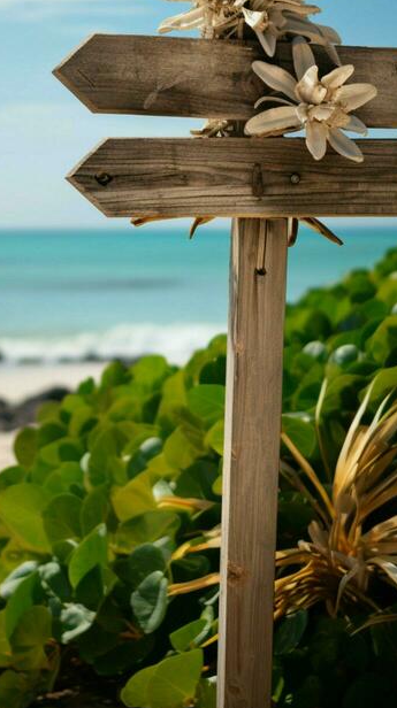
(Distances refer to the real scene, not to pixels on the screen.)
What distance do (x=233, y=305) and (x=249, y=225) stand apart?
0.51 ft

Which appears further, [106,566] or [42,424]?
[42,424]

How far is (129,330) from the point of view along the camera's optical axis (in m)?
18.3

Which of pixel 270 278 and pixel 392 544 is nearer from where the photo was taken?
pixel 270 278

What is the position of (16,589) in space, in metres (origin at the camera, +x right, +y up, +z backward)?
(-0.47, -0.61, -2.81)

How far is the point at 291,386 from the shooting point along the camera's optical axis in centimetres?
300

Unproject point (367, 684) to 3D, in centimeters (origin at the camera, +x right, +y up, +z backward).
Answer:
(37, -73, -239)

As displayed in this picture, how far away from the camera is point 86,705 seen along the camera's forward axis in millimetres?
2879

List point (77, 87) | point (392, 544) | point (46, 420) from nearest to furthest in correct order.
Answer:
point (77, 87)
point (392, 544)
point (46, 420)

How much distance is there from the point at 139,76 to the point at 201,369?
127 cm

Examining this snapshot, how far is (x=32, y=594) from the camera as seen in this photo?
2.79m

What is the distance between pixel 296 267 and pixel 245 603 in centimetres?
3484

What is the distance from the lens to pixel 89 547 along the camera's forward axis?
2672 millimetres

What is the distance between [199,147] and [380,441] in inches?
38.1

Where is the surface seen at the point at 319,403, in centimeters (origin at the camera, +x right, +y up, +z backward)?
(31, -13, -278)

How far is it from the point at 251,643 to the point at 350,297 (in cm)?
207

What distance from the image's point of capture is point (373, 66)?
2.08m

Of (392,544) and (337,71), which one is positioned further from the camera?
(392,544)

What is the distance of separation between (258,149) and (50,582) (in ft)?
4.51

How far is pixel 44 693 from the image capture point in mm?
2831

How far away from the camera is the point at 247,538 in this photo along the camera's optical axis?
207 cm

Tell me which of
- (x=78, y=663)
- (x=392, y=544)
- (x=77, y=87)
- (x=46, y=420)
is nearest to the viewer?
(x=77, y=87)

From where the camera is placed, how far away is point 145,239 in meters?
45.8
